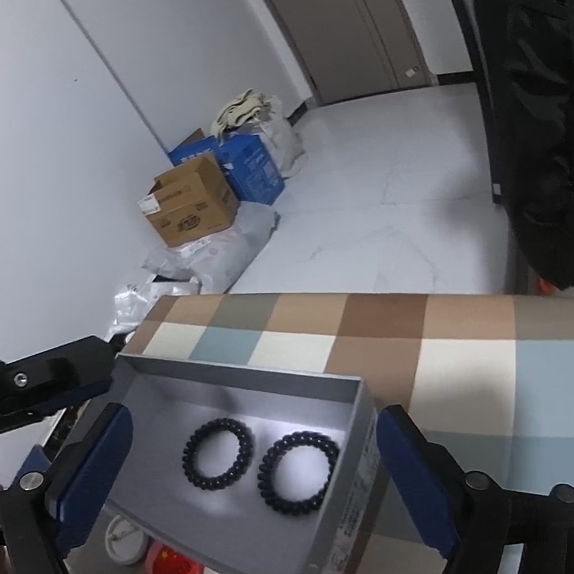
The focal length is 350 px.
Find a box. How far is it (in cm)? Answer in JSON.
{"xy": [191, 201], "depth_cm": 105.7}
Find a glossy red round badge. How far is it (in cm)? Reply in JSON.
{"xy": [173, 573], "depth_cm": 16.3}
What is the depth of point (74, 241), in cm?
97.8
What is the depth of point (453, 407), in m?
0.17
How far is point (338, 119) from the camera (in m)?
1.81
